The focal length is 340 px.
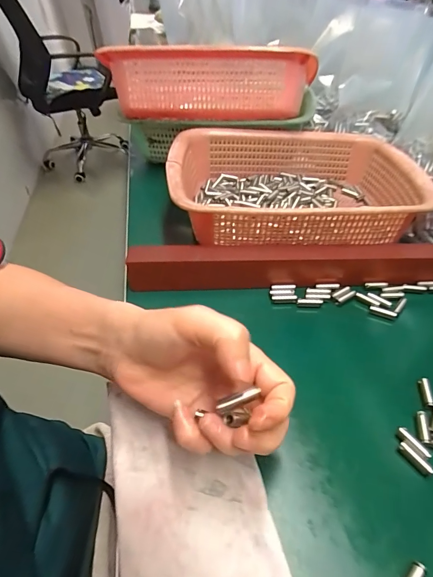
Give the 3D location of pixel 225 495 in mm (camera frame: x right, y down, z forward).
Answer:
(6, 130, 208)

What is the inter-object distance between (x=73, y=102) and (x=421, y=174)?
220.6 centimetres

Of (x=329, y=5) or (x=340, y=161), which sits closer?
(x=340, y=161)

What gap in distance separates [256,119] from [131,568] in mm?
496

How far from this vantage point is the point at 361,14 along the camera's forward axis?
0.53 m

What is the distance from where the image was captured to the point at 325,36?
0.62m

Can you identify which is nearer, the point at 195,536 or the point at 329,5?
the point at 195,536

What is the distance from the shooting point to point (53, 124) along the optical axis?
88.10 inches

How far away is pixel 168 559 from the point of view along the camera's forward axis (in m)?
0.18

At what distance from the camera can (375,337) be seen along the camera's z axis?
63.5 centimetres

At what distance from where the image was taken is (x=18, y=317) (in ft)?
0.90

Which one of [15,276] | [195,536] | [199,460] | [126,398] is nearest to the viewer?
[195,536]

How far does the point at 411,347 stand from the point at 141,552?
0.58 metres

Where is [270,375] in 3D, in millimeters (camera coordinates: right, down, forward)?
(33, 52, 198)

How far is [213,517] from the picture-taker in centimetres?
19.8

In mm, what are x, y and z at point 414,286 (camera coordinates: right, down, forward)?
(213, -1, 344)

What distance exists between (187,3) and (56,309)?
855mm

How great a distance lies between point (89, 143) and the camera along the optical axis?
2.42m

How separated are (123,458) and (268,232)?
0.815 ft

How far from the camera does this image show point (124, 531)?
190 millimetres

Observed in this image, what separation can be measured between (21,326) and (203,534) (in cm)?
19.5

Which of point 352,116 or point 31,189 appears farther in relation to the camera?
point 31,189

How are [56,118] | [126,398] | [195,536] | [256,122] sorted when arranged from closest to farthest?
[195,536]
[126,398]
[256,122]
[56,118]
